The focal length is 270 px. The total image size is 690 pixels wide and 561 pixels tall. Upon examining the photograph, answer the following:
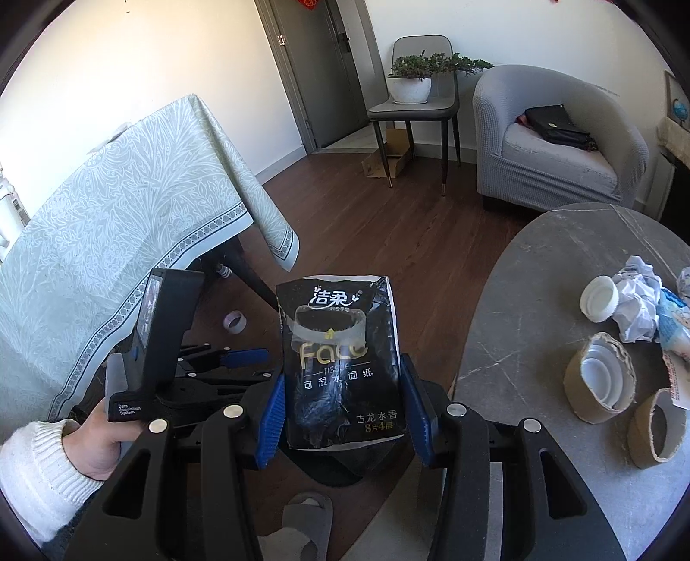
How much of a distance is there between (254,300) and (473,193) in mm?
1122

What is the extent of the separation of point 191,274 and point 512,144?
101.3 centimetres

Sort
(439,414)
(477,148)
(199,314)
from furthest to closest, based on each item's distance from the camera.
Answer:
(199,314) → (477,148) → (439,414)

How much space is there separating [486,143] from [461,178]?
538mm

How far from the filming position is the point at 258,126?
1.63 meters

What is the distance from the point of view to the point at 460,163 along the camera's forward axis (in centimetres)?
137.7

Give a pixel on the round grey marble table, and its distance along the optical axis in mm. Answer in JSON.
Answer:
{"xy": [539, 302], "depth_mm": 142}

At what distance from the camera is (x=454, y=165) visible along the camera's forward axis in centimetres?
137.4

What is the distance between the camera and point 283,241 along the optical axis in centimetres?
53.7

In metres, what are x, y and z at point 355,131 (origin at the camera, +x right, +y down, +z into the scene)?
(0.106, -1.580, 2.295)

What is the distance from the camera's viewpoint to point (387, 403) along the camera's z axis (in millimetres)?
101

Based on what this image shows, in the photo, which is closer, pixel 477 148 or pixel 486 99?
pixel 486 99

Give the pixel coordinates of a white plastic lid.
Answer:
(598, 298)

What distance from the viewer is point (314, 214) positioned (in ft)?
4.29

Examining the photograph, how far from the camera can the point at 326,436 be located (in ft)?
0.32

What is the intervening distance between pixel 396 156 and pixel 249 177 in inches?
55.59

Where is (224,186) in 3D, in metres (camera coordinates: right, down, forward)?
(-0.211, -0.184, 0.408)

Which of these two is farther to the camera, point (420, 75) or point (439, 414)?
point (420, 75)

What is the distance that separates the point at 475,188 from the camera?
115.9 centimetres

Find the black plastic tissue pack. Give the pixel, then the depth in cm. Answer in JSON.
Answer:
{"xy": [340, 363], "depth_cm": 10.5}
